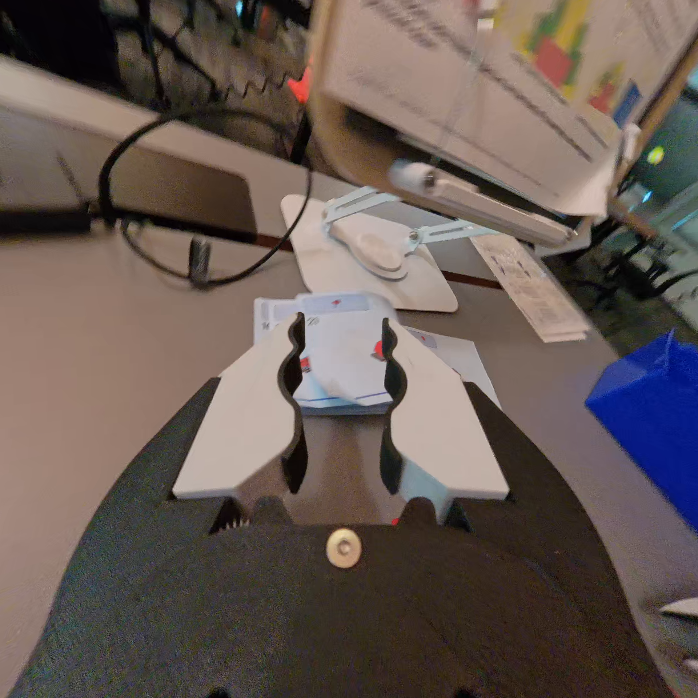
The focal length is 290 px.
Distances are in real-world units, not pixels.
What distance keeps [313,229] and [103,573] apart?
1.097 feet

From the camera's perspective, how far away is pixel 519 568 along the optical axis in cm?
4.8

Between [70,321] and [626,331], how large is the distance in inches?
166.10

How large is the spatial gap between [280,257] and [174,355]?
5.72 inches

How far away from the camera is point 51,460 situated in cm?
14.3

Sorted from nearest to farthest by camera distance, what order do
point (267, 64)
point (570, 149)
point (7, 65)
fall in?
point (570, 149) < point (7, 65) < point (267, 64)

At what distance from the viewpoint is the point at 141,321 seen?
197 millimetres

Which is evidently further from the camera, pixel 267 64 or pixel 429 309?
pixel 267 64

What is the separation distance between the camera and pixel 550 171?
23.1 cm

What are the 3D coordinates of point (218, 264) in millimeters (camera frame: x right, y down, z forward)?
(-112, -73, 252)

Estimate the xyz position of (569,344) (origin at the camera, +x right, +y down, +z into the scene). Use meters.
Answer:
(0.382, -0.007, 0.509)

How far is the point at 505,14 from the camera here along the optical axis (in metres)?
0.152

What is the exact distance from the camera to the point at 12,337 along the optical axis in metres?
0.161

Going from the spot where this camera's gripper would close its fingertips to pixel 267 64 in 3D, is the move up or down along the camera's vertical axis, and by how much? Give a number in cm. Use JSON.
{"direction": "up", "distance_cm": 241.0}

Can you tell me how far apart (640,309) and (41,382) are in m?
5.292

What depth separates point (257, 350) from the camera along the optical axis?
0.352ft

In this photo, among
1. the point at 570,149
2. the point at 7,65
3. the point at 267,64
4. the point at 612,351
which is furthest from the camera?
the point at 267,64

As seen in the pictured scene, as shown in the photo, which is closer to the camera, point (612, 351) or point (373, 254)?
point (373, 254)

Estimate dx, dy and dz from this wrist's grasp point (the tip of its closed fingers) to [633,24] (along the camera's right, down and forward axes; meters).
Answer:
(0.188, -0.200, 0.041)

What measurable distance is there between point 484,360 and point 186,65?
2598 millimetres

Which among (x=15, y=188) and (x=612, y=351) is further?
(x=612, y=351)

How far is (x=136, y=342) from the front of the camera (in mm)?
189

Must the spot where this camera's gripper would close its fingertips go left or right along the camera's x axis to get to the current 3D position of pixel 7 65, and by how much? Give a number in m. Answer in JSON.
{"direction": "left", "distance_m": 0.299}

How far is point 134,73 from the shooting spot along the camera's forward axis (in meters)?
1.533

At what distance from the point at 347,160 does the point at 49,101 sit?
0.976 feet

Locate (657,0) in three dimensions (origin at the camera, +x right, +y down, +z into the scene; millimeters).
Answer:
(203, -229, 192)

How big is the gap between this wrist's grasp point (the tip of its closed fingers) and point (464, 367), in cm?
22.7
